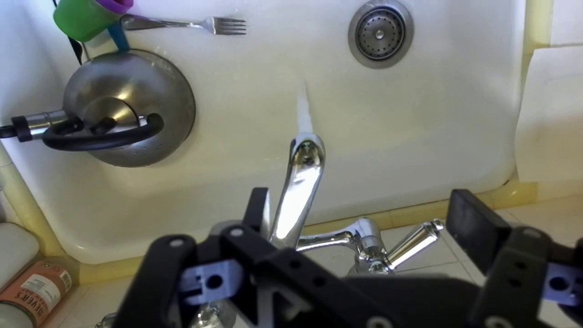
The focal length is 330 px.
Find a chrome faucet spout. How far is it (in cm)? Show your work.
Location: (306, 149)
Edges: (283, 187), (314, 195)
Apparent span = √((314 − 283)² + (195 − 187)²) = 32 px
Actual span ≈ 2.6 cm
Depth = focal length × actual span ÷ apparent span = 330 × 2.6 ÷ 32 = 26.8 cm
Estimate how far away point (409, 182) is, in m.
0.544
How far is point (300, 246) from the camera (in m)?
0.369
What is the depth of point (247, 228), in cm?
11.7
